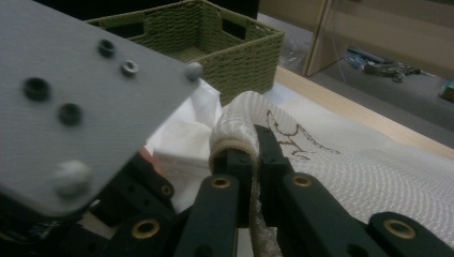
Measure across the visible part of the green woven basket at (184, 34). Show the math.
True size ≈ 31.8 cm
Edge pixels: (126, 13), (273, 77)
Apparent size = √((273 − 126)² + (77 − 13)²) = 160 px
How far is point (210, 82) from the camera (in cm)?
36.1
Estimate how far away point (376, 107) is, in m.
1.738
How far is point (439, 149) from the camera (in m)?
0.405
